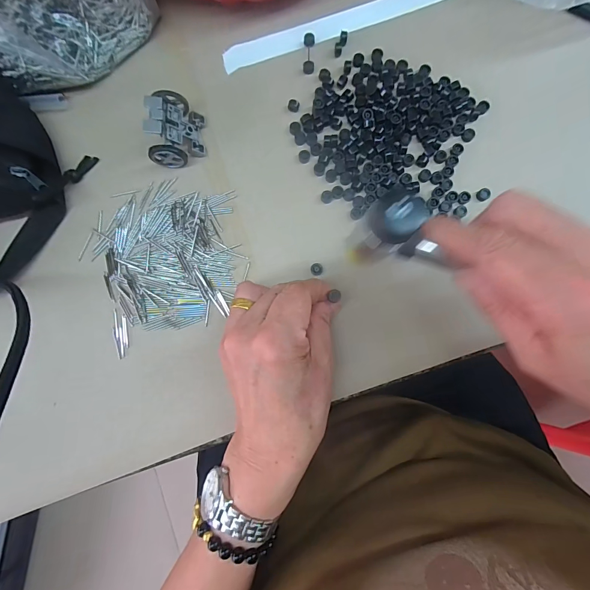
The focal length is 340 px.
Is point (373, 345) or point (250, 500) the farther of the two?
point (373, 345)

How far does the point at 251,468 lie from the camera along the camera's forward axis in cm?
20.8

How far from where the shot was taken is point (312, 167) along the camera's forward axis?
26.9 centimetres

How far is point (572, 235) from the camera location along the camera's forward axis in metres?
0.143

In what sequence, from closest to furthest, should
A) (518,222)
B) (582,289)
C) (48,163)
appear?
1. (582,289)
2. (518,222)
3. (48,163)

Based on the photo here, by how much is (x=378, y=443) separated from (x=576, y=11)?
385 millimetres

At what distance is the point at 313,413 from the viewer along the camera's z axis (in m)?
0.201

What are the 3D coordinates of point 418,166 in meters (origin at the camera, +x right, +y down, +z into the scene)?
(0.097, -0.100, 0.266)

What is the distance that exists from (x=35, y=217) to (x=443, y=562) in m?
0.358

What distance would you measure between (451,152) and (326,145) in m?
0.098

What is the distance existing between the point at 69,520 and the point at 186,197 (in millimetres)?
1143

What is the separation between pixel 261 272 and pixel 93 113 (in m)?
0.192

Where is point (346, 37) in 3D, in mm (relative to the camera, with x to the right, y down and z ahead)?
(42, -209, 276)

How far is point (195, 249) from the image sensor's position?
0.861 ft

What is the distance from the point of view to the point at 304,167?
269 millimetres

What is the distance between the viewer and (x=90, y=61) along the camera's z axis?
0.880 ft

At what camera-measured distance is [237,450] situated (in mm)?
219

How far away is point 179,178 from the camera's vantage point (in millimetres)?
273

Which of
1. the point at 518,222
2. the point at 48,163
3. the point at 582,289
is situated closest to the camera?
the point at 582,289

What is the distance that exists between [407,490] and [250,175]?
259 millimetres

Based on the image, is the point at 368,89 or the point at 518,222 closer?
the point at 518,222

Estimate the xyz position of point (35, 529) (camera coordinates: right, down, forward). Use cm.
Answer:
(-67.9, 61.4, 89.0)

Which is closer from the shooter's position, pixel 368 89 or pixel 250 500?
pixel 250 500
